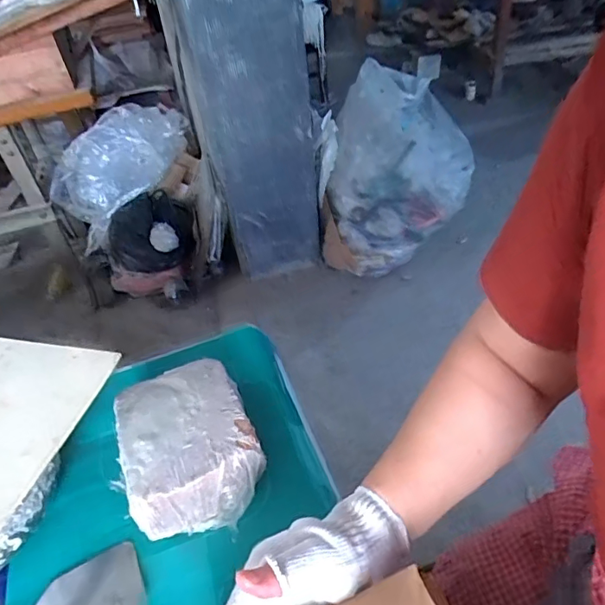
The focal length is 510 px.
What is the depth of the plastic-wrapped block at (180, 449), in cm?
48.2
